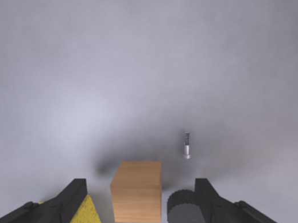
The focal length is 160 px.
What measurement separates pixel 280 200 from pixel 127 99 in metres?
0.156

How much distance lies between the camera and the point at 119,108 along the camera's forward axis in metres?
0.124

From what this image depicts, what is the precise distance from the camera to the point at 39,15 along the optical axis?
11.6 cm

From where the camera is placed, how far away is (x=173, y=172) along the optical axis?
13.2 cm

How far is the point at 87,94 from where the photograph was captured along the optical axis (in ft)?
0.409

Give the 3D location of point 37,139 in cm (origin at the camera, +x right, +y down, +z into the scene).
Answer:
(-9.6, 2.5, 13.8)

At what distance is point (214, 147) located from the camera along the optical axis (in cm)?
12.3

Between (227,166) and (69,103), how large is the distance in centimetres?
13.8

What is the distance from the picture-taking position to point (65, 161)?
0.140 meters

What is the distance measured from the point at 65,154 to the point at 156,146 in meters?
0.080

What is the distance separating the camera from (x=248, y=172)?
12.5cm

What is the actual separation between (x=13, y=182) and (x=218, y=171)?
18.8cm

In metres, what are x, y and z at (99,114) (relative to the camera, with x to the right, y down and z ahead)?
(-0.039, 0.003, 0.127)

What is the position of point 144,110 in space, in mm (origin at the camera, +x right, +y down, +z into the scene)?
(-3, -1, 123)

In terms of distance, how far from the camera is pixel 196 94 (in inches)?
4.58

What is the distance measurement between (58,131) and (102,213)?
89 millimetres

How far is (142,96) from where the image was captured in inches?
4.75

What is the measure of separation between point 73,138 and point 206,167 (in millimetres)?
115
